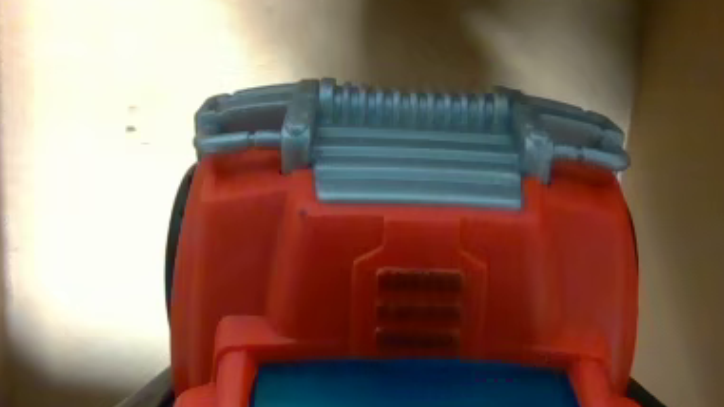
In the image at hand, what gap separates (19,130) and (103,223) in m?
0.035

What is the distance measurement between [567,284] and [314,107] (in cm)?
4.1

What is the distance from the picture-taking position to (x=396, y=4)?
163 mm

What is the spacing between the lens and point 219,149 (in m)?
0.085

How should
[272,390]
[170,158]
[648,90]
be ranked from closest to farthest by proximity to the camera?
1. [272,390]
2. [648,90]
3. [170,158]

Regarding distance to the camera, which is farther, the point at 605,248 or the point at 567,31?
the point at 567,31

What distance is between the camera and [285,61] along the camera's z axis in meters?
0.170

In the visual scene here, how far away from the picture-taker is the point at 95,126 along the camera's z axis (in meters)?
0.180

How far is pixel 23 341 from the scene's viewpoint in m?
0.199

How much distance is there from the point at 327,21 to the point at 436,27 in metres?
0.029

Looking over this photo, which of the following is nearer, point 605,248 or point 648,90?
point 605,248

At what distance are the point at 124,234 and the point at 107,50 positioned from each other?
5.4 cm

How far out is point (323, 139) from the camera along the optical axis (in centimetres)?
8.3

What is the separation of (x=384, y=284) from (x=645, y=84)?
4.62 inches

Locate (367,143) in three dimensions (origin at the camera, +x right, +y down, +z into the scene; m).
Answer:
(0.001, -0.008, 0.082)

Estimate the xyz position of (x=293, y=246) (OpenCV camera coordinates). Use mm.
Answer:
(-8, 5, 75)

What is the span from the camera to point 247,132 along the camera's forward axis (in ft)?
0.279

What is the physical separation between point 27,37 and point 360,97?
0.133 metres

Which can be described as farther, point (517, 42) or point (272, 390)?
point (517, 42)

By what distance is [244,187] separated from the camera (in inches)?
3.16

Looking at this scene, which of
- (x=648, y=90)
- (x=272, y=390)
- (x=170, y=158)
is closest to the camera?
(x=272, y=390)

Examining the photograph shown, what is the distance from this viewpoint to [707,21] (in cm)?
13.2

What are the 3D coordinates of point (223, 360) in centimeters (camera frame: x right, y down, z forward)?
(-1.7, 1.9, 7.6)
